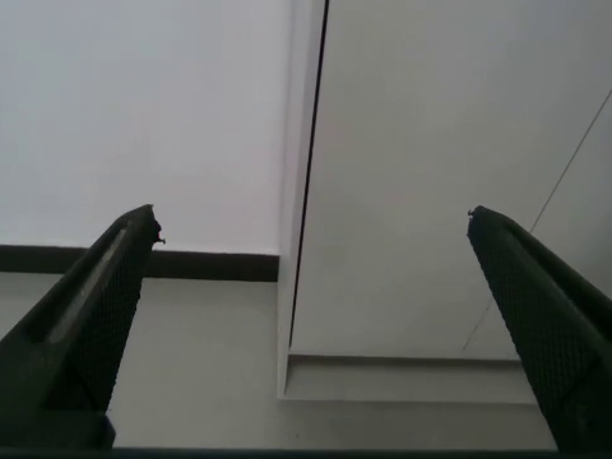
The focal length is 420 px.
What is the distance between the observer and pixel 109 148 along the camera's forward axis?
0.572m

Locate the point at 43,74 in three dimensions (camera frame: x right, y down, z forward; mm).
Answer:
(-341, -201, 511)

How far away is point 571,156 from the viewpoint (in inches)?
14.79

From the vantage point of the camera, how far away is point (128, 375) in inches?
22.66

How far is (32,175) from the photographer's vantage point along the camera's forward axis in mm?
584

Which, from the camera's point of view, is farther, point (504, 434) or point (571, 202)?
point (504, 434)

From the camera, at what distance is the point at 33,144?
0.560 m

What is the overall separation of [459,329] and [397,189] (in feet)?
0.806

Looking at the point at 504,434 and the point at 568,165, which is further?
the point at 504,434

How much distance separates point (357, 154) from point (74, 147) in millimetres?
431

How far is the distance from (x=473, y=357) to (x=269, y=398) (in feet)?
0.942

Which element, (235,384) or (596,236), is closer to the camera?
(596,236)

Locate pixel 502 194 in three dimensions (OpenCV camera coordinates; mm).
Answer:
(186, -33, 402)

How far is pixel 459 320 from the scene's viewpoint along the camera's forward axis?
1.698 feet

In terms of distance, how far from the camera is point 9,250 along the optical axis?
25.33 inches

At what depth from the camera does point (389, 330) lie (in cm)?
52.2

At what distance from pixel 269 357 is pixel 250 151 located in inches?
12.33

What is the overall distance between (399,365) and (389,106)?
43.8 centimetres

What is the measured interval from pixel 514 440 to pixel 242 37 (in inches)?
25.67

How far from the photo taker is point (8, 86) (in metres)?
0.514

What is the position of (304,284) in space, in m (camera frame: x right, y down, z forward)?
(-0.003, 0.060, 0.448)
